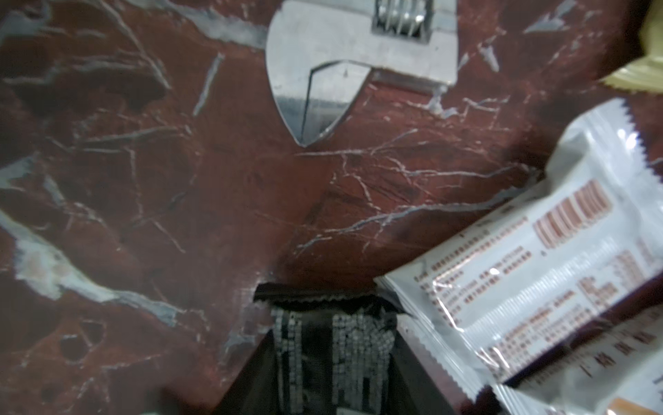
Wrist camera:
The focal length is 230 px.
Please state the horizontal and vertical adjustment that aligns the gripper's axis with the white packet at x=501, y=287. right by 6 cm and up by 3 cm
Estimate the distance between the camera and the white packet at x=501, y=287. 8 cm
